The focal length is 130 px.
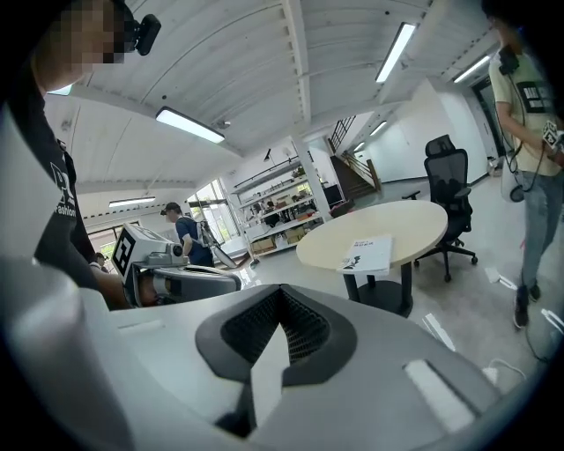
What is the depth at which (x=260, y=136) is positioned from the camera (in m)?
2.941

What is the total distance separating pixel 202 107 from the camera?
4.717 feet

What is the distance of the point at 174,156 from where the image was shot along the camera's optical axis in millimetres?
2122

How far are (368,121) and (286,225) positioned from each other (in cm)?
436.9

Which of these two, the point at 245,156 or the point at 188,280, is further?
the point at 245,156

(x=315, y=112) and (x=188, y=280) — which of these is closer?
(x=188, y=280)

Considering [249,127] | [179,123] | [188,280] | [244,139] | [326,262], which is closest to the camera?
[188,280]

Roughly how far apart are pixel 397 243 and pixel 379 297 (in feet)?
2.846

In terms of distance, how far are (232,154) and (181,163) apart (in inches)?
48.45

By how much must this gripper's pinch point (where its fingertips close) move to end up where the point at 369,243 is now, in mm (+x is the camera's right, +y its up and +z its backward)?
(402, -47, -434)

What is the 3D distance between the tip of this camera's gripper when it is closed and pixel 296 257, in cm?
260.1

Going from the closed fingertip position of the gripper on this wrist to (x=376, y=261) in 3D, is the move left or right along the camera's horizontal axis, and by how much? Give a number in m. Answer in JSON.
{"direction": "right", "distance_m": 0.338}

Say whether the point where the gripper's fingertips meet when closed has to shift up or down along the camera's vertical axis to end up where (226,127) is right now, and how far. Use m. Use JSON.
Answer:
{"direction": "up", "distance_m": 1.483}

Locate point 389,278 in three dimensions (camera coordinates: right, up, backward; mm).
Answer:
(1079, -582, -1083)

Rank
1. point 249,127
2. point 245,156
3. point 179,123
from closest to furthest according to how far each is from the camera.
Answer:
point 179,123 → point 249,127 → point 245,156

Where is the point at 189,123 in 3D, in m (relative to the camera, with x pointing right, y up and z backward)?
(-1.205, 1.260, -1.271)

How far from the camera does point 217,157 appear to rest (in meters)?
3.024

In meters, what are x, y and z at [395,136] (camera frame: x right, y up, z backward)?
(4.030, 3.073, -3.432)

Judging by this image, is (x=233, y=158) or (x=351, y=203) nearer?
(x=351, y=203)

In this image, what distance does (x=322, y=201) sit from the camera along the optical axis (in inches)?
115.39

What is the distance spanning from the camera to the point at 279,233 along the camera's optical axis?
10.433ft

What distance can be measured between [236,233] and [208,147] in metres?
5.314

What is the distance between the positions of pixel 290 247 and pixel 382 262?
9.766 ft

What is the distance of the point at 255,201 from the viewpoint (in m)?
3.062

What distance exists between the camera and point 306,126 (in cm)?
283.4

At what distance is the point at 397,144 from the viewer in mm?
3520

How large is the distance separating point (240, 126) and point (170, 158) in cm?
160.5
